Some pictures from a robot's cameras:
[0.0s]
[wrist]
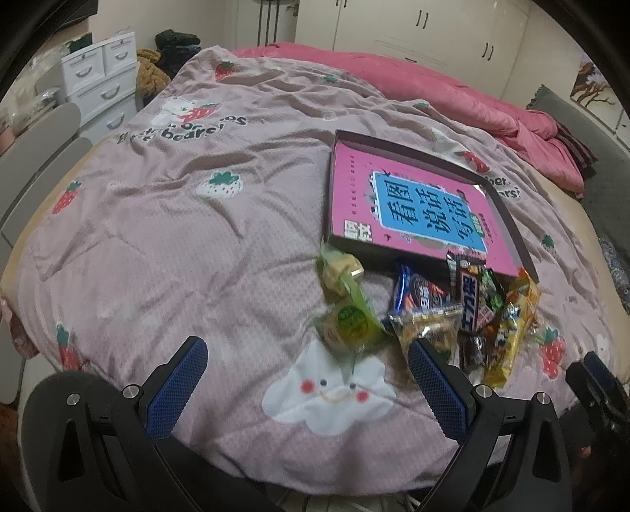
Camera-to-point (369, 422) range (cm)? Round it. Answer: Roughly 16 centimetres
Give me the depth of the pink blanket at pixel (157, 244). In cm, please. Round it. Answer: Roughly 20 centimetres
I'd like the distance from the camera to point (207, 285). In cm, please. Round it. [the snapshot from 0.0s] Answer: Roughly 20 centimetres
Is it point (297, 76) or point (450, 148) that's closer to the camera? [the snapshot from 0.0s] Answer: Point (450, 148)
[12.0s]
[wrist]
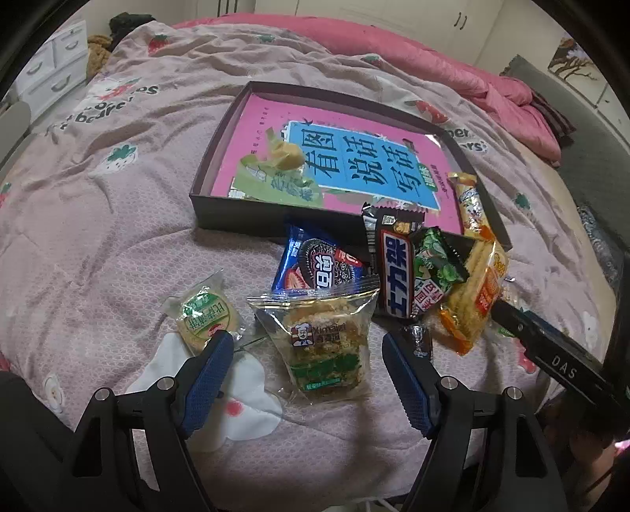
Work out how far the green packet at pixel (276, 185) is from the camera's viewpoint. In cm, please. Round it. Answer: Roughly 18 centimetres
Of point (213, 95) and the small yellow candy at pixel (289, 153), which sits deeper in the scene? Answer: Point (213, 95)
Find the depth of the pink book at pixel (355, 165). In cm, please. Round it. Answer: Roughly 23 centimetres
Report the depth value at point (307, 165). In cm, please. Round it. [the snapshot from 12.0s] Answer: Roughly 22 centimetres
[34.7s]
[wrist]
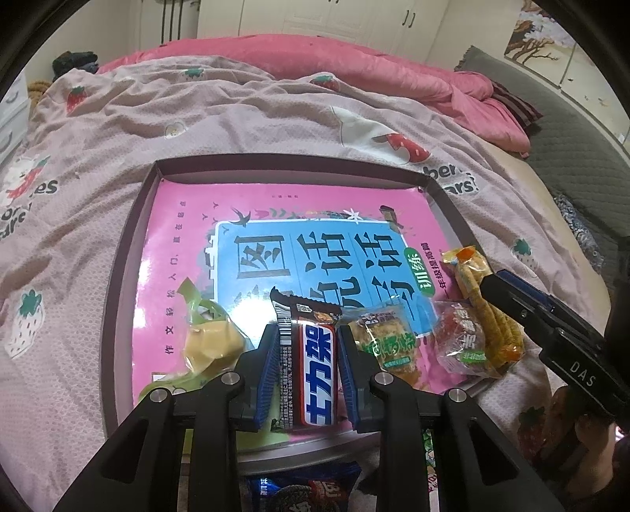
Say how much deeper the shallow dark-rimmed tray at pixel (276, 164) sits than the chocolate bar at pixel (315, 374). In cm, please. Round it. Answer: Roughly 11 centimetres
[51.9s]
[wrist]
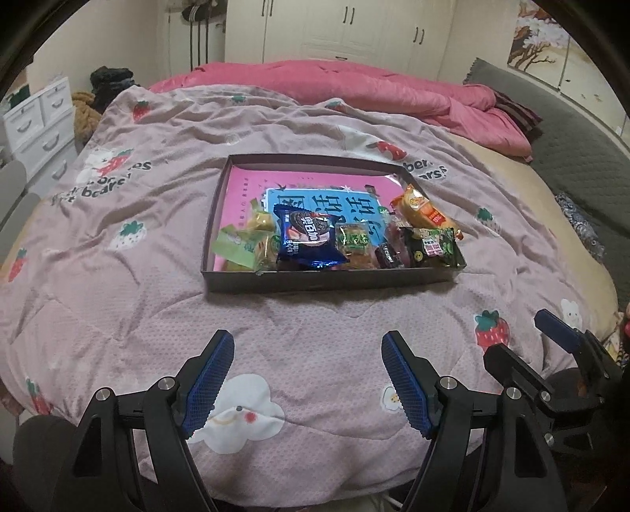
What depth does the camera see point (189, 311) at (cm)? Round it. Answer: Roughly 21 centimetres
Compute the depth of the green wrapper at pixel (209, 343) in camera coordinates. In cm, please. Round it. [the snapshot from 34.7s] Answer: Roughly 11 centimetres
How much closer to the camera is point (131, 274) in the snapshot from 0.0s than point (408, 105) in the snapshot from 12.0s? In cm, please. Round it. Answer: 16 centimetres
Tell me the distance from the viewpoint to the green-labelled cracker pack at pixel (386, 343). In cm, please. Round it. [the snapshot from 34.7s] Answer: Roughly 13 centimetres
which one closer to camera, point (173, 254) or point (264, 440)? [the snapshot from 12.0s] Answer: Point (264, 440)
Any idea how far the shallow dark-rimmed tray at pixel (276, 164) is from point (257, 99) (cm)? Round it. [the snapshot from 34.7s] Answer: Roughly 18 centimetres
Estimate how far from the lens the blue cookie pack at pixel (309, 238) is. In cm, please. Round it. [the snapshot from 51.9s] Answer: Roughly 22 centimetres
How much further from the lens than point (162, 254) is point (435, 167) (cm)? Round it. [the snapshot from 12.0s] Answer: Roughly 13 centimetres
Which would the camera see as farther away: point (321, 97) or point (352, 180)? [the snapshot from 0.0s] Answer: Point (321, 97)
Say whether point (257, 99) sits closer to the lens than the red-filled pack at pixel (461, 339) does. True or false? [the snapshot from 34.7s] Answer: False
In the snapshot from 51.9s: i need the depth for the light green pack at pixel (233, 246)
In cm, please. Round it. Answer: Roughly 23 centimetres
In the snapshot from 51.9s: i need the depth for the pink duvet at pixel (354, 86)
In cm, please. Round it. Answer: Roughly 63 centimetres
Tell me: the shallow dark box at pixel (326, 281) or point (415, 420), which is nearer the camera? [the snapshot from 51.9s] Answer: Point (415, 420)
